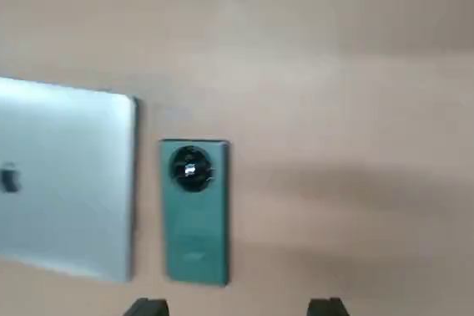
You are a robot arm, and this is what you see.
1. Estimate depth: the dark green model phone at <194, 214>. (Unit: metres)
0.332
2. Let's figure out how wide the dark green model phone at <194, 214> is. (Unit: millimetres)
72
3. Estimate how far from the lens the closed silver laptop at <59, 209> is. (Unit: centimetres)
36.1
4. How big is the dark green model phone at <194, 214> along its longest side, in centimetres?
15.2
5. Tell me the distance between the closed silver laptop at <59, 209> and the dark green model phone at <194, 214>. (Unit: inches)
6.4
